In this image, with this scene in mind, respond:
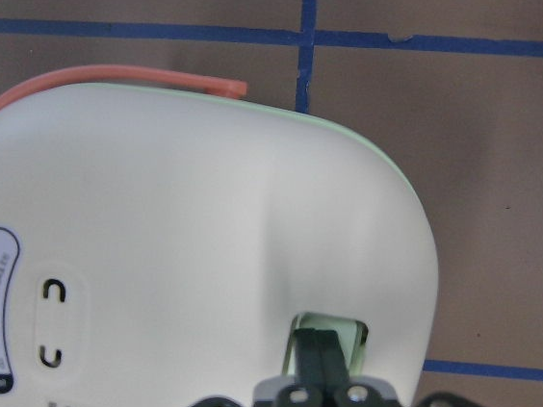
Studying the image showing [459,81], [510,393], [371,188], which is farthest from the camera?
[510,393]

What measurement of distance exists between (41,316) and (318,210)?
119 millimetres

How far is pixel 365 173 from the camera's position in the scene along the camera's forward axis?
0.579ft

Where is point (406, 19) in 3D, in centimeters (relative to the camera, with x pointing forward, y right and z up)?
(29.4, 9.1, 12.4)

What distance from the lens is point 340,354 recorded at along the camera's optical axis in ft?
0.46

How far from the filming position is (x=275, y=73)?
1.020 ft

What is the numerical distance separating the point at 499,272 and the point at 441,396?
25.4 centimetres

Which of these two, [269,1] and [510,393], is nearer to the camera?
[269,1]

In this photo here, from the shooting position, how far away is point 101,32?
1.038ft

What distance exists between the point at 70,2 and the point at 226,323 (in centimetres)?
26.2

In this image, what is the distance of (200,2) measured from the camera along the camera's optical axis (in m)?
0.30

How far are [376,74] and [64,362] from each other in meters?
0.25

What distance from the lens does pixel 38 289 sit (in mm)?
184

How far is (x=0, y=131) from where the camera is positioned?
0.630 ft

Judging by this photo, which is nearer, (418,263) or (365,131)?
(418,263)

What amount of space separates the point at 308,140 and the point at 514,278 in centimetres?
23.7

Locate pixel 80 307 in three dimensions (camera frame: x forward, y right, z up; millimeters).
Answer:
(185, -78, -42)

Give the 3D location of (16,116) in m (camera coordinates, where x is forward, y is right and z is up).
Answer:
(0.194, -0.110, 0.037)

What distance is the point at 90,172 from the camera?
18.6 cm

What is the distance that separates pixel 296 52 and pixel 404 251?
0.601 ft

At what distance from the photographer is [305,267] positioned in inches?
7.02

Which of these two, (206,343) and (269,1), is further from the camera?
(269,1)

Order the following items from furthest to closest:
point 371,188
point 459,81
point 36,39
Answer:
point 36,39
point 459,81
point 371,188
